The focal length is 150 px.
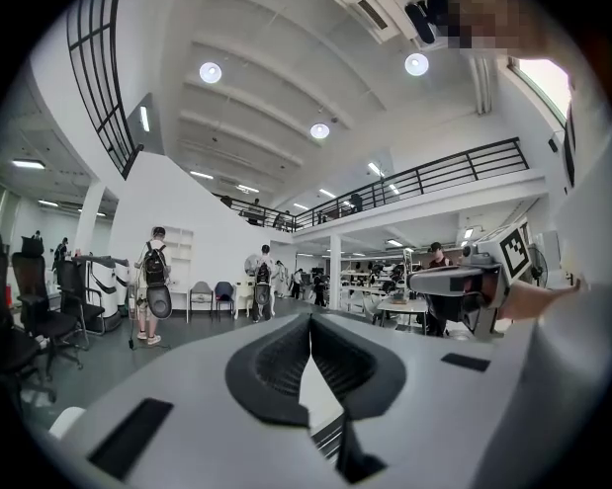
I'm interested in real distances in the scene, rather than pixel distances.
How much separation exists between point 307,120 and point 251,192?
16.397ft

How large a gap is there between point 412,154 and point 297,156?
15.113 ft

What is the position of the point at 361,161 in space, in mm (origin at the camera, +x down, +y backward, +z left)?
(-2874, -4586, -1912)

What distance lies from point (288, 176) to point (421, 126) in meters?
5.97

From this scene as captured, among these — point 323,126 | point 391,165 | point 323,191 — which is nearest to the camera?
point 323,126

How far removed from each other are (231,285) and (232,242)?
1063mm

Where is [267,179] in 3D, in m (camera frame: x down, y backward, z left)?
(-3.387, -7.235, 1.999)

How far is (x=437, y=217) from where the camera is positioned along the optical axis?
2671 millimetres

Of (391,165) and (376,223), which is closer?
(376,223)

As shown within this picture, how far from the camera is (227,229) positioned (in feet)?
11.51

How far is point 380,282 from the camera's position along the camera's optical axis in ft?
12.21

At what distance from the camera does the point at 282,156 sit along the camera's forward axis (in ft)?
18.71

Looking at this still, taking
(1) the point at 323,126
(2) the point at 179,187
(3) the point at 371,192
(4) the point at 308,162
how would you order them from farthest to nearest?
(4) the point at 308,162 → (3) the point at 371,192 → (1) the point at 323,126 → (2) the point at 179,187

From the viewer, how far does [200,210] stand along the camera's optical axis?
9.969 ft

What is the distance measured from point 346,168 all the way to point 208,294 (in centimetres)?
562.9

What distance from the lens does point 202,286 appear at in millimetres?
2848

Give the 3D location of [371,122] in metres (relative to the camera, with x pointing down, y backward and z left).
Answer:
(-4.108, -3.911, -2.183)

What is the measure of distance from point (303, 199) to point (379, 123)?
5.10m

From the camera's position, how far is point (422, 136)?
291.7 cm

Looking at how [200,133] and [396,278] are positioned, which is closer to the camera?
[396,278]

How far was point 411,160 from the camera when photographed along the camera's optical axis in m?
3.20

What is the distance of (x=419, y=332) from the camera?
92.38 inches
